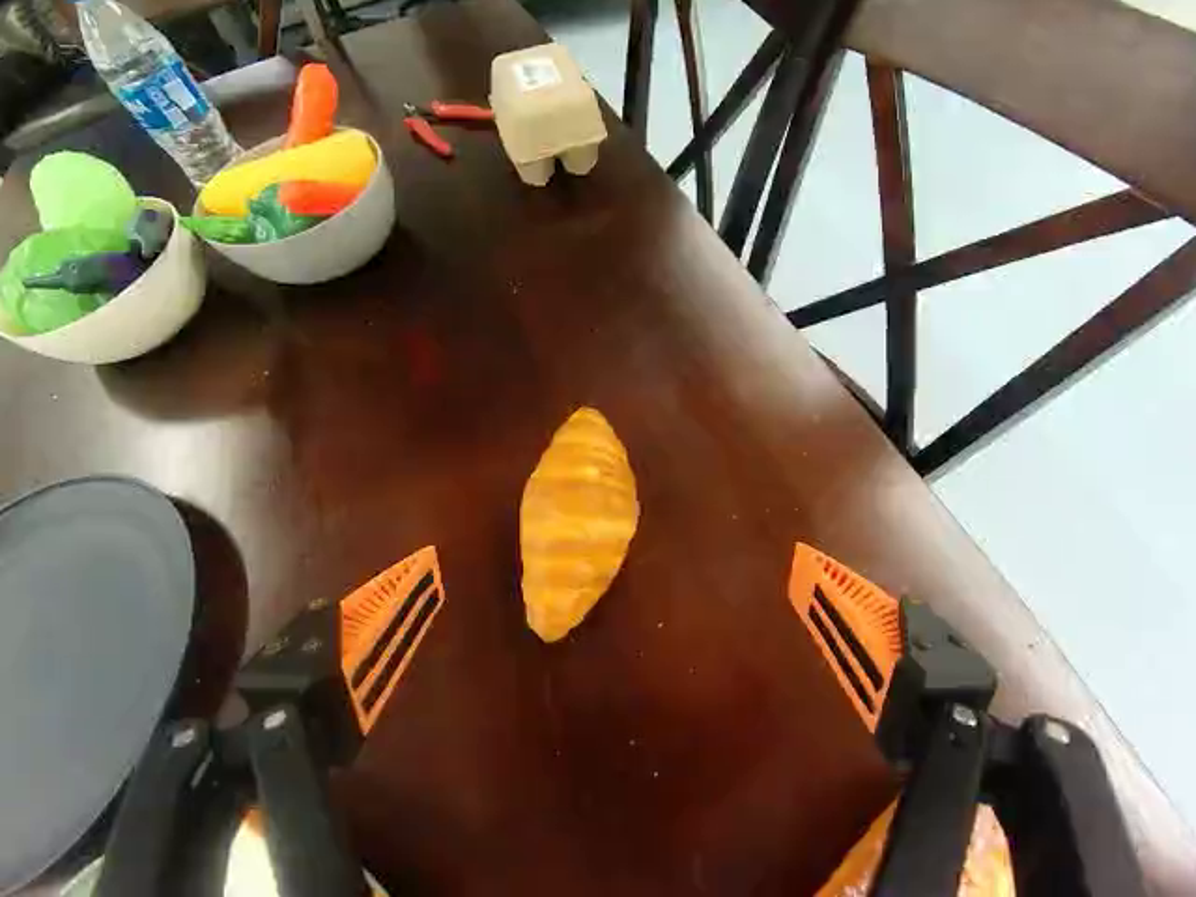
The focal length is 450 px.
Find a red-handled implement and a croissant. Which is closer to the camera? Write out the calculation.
Red-handled implement: pixel (449, 116), depth ≈ 51.3 cm
Croissant: pixel (582, 524), depth ≈ 24.1 cm
Depths: 24.1 < 51.3
Closer to the camera: croissant
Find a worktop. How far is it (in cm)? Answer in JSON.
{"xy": [468, 355], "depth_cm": 35.5}
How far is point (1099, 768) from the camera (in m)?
0.092
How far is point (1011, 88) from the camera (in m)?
0.323
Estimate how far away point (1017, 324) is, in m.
1.225
